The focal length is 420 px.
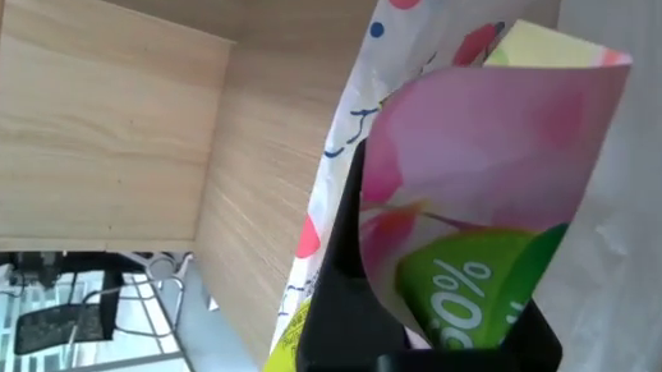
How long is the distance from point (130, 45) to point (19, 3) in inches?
4.21

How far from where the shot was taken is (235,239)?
485 mm

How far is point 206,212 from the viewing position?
58.3 centimetres

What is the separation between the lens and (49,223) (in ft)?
1.764

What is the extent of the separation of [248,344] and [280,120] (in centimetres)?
22.7

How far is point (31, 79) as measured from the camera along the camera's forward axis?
1.578 ft

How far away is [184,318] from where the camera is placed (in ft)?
9.143

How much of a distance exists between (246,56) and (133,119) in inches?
6.43

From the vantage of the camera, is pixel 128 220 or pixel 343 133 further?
pixel 128 220

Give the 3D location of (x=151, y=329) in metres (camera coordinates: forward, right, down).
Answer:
(3.042, -1.257, 1.007)

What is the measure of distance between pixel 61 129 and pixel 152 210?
0.148 meters

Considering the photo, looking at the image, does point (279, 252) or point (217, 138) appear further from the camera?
point (217, 138)

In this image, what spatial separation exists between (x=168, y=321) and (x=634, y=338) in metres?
3.279

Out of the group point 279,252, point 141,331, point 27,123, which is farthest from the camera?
point 141,331

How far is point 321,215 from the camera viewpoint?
20.3cm

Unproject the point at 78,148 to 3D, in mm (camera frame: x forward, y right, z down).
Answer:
(525, -306, -46)

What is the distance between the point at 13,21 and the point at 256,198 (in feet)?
1.038

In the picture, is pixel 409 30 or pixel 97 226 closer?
pixel 409 30

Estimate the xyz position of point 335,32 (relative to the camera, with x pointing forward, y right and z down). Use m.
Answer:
(0.372, 0.004, -0.138)

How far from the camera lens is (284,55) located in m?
0.443

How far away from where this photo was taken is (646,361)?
0.527ft

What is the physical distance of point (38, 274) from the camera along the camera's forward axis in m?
1.301

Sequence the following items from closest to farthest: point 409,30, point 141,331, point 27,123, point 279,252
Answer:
point 409,30 < point 279,252 < point 27,123 < point 141,331
